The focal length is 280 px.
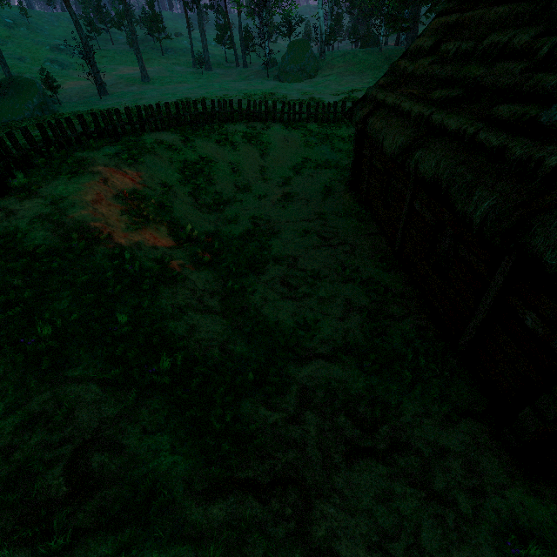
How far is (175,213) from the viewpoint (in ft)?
36.2

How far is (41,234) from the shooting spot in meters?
7.28

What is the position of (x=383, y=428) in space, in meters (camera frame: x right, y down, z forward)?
(1.96, 2.81, 5.21)

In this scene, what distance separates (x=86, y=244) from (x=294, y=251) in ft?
20.4

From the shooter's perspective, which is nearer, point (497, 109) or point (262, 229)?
point (497, 109)

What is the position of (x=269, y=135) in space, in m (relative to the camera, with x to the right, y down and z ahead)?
(-0.59, -9.28, 18.05)

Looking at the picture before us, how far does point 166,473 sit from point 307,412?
2.63 metres

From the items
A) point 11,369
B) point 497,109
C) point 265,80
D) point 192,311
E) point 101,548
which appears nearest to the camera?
point 101,548

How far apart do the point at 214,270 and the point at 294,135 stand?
13.7 metres

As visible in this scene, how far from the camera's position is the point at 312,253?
9.77m

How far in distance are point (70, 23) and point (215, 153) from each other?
9313 cm

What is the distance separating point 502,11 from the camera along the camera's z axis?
22.4 ft

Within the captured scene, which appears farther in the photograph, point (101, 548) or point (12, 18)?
point (12, 18)

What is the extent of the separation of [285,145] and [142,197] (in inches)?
428

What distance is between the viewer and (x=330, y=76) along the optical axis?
133 ft

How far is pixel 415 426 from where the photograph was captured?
17.0 feet

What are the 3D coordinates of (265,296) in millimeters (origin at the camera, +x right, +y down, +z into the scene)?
(-400, 529, 8250)

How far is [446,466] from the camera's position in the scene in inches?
184

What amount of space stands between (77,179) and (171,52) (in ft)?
242

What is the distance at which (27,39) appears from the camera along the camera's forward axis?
57219 mm

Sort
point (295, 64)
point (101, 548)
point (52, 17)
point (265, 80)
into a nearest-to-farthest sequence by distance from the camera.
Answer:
point (101, 548) < point (295, 64) < point (265, 80) < point (52, 17)

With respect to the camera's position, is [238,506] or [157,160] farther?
[157,160]

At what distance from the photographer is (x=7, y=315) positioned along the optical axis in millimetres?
5402
